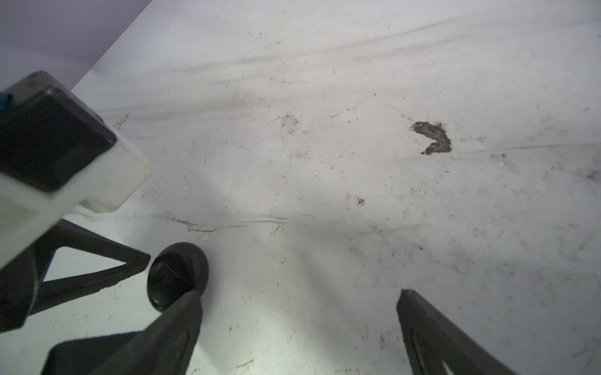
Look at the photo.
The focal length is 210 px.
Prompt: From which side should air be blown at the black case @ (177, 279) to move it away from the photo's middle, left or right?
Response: Right

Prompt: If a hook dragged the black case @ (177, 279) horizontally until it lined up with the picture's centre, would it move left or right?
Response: Right

